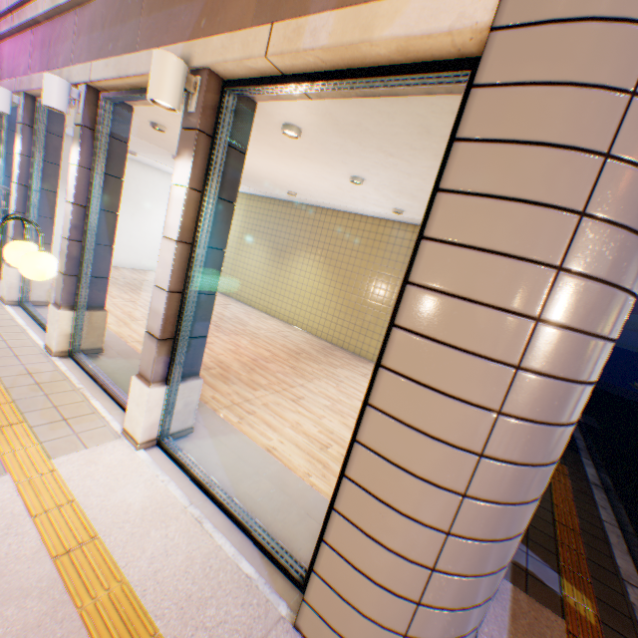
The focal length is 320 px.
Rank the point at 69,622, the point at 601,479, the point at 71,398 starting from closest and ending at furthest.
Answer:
the point at 69,622 → the point at 71,398 → the point at 601,479

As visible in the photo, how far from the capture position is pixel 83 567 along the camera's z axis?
2.50 metres

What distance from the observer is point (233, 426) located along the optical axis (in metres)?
4.88

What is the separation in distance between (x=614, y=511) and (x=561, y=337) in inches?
266

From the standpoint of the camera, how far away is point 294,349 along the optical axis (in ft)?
30.7

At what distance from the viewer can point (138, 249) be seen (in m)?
14.2

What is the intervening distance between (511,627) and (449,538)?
6.89 ft

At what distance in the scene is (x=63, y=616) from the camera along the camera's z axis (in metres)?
2.19

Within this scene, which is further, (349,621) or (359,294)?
(359,294)

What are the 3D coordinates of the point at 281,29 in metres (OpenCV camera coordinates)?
(-0.30, -2.32, 2.55)

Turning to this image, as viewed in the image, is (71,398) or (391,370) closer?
(391,370)

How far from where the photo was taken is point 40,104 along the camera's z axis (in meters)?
6.25

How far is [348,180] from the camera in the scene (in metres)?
6.16

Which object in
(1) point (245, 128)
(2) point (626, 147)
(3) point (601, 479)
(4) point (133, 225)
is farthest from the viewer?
(4) point (133, 225)

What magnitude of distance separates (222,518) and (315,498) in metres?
1.14

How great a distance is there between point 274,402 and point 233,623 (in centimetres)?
362

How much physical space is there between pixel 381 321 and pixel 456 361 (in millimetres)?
8308

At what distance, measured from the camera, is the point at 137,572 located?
2.58 meters

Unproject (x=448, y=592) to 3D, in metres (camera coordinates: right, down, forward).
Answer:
(0.83, 1.76, 2.05)

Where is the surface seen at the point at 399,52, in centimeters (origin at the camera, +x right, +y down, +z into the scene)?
(54, -179, 214)

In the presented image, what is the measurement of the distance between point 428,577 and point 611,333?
1.86 meters

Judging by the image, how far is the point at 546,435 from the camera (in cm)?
187

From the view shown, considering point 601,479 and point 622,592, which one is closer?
point 622,592
